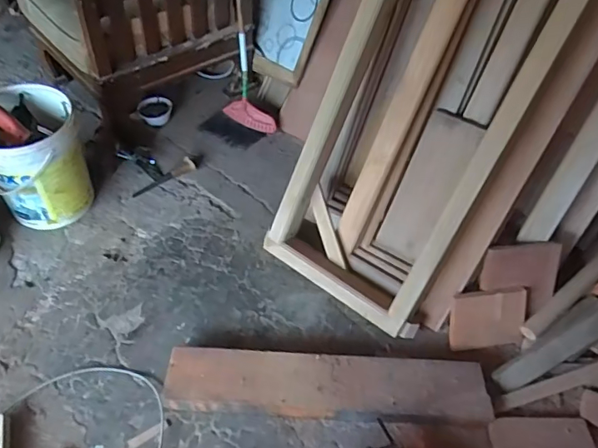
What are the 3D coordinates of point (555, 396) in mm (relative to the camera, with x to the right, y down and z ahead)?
(687, 465, 1373)

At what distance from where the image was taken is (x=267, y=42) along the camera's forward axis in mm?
2069

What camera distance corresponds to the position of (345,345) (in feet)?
4.703

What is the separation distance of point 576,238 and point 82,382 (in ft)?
4.653

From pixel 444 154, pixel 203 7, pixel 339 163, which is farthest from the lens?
pixel 203 7

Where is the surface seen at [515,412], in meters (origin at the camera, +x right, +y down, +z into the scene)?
(0.567, 0.496, 1.340)

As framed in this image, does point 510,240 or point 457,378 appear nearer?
point 457,378

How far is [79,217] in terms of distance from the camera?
5.514 ft

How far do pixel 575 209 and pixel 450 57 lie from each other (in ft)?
1.811

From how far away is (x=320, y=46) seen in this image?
1.917 m

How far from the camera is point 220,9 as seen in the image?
6.247 ft

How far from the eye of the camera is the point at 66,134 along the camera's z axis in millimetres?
1437

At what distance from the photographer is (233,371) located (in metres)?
1.298

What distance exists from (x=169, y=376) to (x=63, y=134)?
0.751m

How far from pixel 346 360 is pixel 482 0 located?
101.8cm

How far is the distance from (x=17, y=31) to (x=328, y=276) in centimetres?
203.1

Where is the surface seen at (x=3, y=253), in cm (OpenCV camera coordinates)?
(-93.5, 9.4, 156.4)

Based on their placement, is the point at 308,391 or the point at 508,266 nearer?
the point at 308,391

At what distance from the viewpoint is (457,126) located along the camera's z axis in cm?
138.2

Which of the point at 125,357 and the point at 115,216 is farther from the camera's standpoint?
the point at 115,216

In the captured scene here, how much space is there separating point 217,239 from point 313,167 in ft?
1.386

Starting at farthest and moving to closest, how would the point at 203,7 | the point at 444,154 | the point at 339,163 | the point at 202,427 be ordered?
the point at 203,7 → the point at 339,163 → the point at 444,154 → the point at 202,427

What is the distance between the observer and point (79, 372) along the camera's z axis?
4.389 ft
